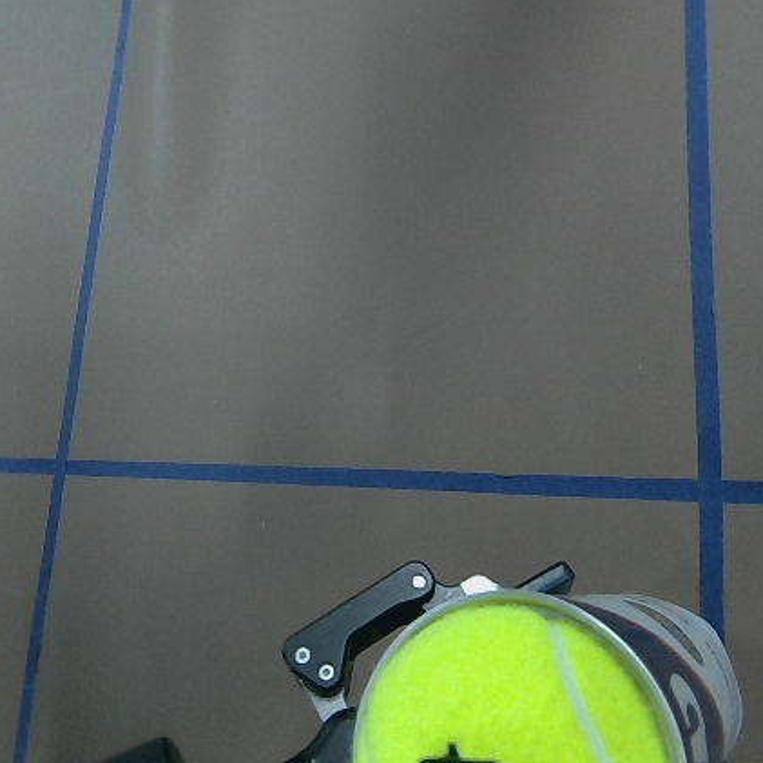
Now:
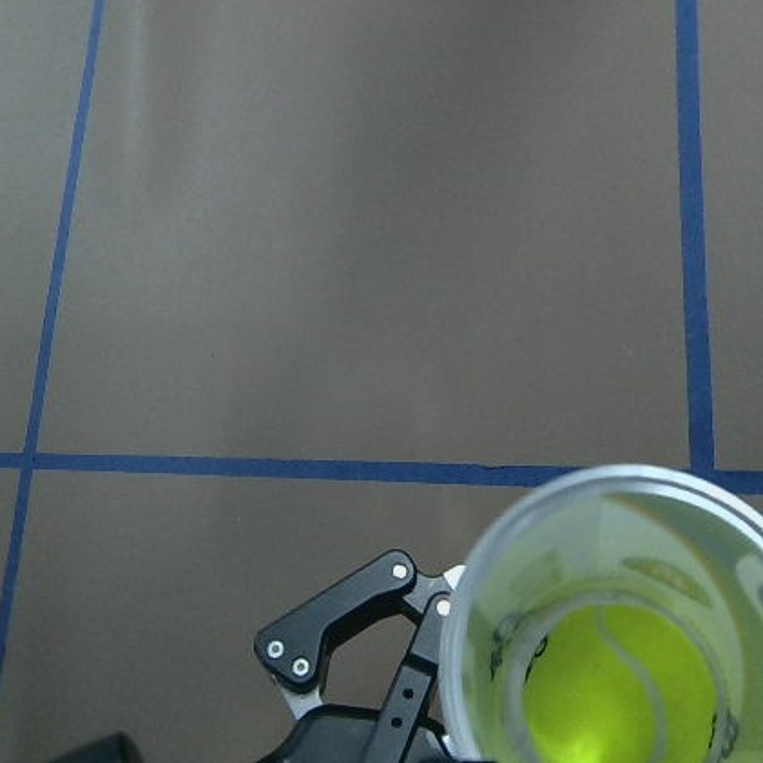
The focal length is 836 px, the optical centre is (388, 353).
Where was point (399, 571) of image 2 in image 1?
[418, 582]
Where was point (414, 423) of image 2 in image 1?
[431, 433]
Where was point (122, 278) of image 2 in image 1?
[149, 290]
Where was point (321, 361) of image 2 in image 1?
[342, 372]
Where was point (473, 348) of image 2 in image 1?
[489, 361]
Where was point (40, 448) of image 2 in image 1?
[72, 455]
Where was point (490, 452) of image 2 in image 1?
[505, 461]
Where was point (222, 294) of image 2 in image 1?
[245, 306]
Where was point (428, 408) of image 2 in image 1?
[445, 419]
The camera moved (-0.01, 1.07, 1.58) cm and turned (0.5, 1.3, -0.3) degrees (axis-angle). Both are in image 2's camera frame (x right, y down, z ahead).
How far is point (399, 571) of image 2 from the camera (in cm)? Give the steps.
Match in image 1: (418, 582)
Lens distortion: small
With the camera's turn undone = (418, 582) rotated by (-0.5, -1.3, 0.3) degrees = (398, 590)
Parallax in y = 590 - 571 = 19 px
Pixels from centre = 590 - 353 = 237 px
Depth = (focal length * move down - pixels from centre * move ahead) / parallax = (836 * 1.07 - 237 * 1.58) / 19 = (894.52 - 374.46) / 19 = 520.06 / 19 = 27.4 cm
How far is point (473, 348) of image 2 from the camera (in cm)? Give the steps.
Match in image 1: (489, 361)
Lens distortion: small
With the camera's turn undone = (489, 361) rotated by (-0.5, -1.3, 0.3) degrees = (470, 369)
Parallax in y = 369 - 348 = 21 px
Pixels from centre = 369 - 353 = 16 px
Depth = (focal length * move down - pixels from centre * move ahead) / parallax = (836 * 1.07 - 16 * 1.58) / 21 = (894.52 - 25.28) / 21 = 869.24 / 21 = 41.4 cm
